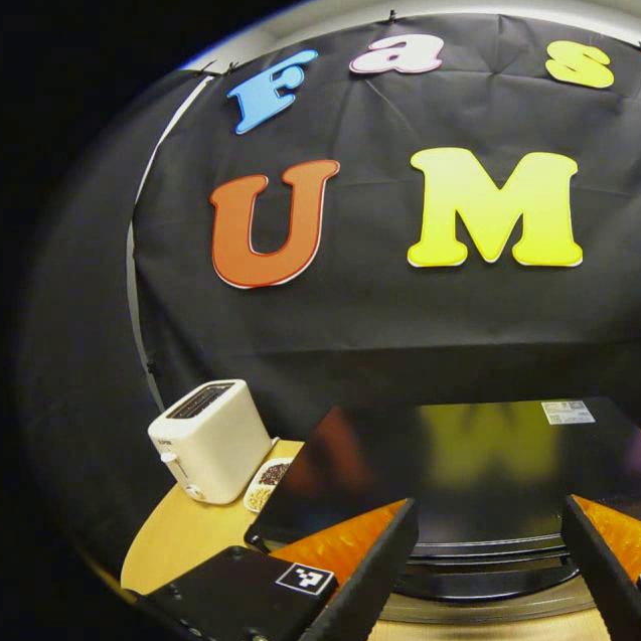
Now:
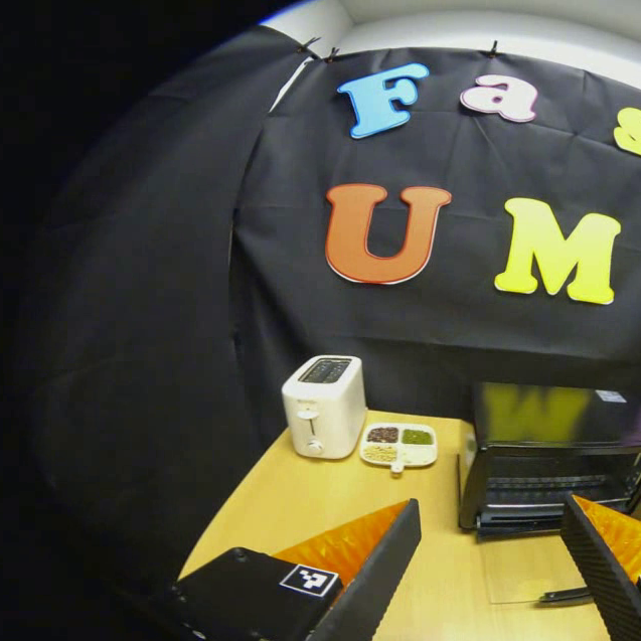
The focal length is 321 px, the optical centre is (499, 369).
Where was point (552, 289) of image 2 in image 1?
[491, 254]
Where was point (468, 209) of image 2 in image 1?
[364, 176]
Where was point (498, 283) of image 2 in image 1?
[413, 257]
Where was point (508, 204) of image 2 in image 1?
[415, 159]
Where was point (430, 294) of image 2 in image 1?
[330, 287]
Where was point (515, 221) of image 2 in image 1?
[426, 177]
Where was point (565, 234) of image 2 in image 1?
[498, 183]
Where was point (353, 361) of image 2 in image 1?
[235, 386]
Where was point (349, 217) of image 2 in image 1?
[232, 216]
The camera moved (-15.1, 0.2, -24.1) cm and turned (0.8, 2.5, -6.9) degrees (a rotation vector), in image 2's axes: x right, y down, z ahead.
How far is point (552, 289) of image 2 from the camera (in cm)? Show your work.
Match in image 1: (491, 254)
Lens distortion: too large to triangulate
Depth ≈ 80.9 cm
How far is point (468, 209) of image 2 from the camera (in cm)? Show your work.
Match in image 1: (364, 176)
Lens distortion: too large to triangulate
Depth ≈ 70.3 cm
